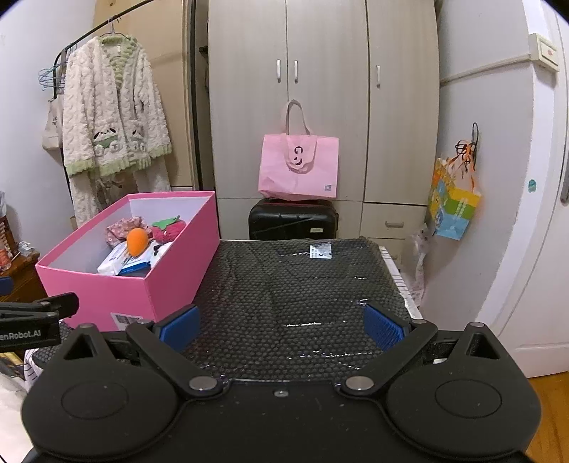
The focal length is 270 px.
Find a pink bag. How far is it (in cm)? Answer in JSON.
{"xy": [299, 166], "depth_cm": 103.5}
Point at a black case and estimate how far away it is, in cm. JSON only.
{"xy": [273, 219], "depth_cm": 104.2}
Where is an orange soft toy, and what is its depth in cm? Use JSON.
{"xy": [137, 238], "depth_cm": 40.0}
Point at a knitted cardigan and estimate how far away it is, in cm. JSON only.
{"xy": [115, 129], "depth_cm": 87.2}
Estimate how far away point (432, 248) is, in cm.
112.5
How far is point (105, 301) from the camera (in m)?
0.253
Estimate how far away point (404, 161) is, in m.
1.093
